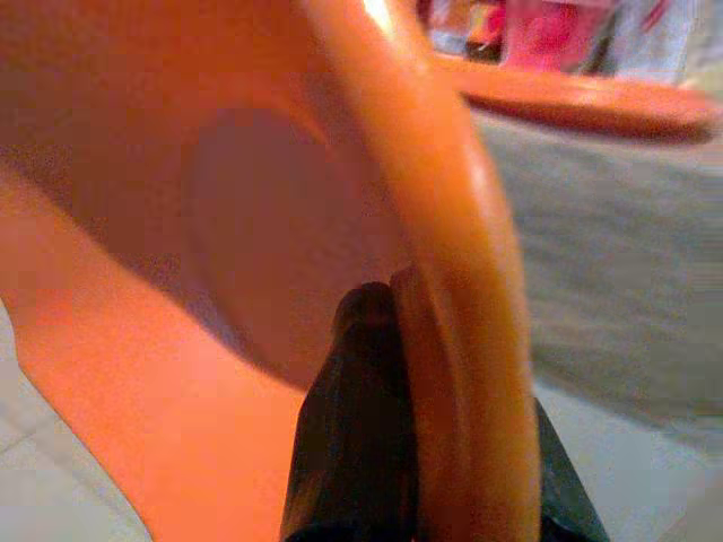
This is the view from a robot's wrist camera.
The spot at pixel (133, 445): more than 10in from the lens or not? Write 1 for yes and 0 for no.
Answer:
0
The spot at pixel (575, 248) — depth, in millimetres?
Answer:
It's about 307mm away.
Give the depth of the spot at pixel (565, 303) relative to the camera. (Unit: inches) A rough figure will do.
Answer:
Its depth is about 13in.
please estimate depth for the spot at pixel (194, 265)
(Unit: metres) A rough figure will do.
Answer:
0.16m.
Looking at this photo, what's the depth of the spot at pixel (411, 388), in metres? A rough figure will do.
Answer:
It's 0.06m away.
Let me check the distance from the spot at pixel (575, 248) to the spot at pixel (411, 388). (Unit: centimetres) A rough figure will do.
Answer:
Approximately 28cm.
